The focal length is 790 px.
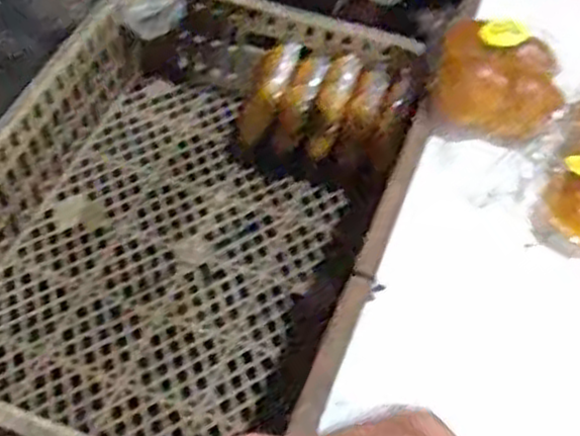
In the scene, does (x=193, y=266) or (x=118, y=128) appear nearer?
(x=193, y=266)

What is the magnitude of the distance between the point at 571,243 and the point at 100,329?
1.609ft

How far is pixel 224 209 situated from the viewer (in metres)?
0.930

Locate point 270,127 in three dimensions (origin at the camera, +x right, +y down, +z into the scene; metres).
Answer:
(-0.024, -0.106, 0.932)

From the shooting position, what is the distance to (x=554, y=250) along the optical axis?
1.886ft

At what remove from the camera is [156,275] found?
0.873 m

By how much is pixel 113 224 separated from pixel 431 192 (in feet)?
1.452

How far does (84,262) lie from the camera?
875 mm

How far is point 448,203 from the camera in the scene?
0.589m

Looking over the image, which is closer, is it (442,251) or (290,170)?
(442,251)

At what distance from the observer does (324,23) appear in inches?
38.10

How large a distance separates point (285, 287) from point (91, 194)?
0.258 meters

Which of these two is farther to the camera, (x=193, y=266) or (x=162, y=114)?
(x=162, y=114)

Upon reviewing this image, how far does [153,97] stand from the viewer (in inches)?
40.32

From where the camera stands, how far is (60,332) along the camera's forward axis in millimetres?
821

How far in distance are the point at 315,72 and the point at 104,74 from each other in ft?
0.858

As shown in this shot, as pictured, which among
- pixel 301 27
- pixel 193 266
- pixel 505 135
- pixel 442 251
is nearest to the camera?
pixel 442 251

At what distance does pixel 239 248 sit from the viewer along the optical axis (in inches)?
35.43

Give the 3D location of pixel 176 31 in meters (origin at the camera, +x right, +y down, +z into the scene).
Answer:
(-0.145, -0.236, 1.003)

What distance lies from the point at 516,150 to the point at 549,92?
0.187 ft

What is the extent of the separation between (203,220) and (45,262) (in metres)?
0.186

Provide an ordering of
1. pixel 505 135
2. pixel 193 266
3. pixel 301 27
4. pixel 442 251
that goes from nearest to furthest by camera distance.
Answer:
pixel 442 251 → pixel 505 135 → pixel 193 266 → pixel 301 27

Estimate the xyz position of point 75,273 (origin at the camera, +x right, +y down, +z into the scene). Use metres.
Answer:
(-0.240, 0.062, 0.867)
